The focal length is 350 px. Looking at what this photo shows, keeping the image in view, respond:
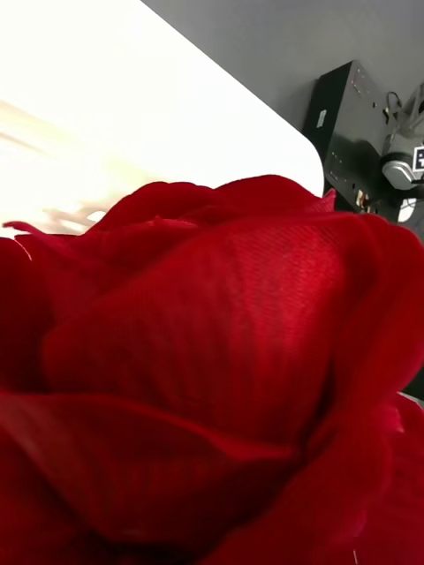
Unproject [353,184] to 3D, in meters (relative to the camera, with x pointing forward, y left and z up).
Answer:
(1.548, -0.655, 0.444)

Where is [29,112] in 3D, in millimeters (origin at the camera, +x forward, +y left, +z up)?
(229, 119, 114)

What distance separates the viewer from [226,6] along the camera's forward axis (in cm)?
129.2

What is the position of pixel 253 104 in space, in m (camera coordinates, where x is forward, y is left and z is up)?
(0.357, -0.048, 0.185)

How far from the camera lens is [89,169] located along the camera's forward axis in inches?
10.06

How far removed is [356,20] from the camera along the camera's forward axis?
6.101 feet

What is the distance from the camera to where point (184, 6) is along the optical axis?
117.6 centimetres

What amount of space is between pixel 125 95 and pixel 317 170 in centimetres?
25.6

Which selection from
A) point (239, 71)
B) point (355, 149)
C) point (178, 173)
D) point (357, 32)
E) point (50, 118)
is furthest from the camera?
point (357, 32)

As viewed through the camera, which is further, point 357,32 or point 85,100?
point 357,32

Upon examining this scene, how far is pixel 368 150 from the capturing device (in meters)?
1.618

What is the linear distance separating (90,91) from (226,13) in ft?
4.491

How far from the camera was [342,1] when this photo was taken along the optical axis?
5.821ft

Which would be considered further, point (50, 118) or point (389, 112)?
point (389, 112)

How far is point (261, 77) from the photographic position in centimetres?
140.7

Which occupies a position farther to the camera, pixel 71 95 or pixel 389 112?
pixel 389 112

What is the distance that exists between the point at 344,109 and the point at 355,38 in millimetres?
716

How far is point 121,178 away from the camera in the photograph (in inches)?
10.67

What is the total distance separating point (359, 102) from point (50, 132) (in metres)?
1.700

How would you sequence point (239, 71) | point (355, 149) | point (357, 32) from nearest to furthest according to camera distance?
1. point (239, 71)
2. point (355, 149)
3. point (357, 32)

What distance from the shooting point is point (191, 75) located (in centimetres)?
30.6

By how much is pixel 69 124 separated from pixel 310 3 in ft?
6.249

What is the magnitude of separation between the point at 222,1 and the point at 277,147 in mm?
1275
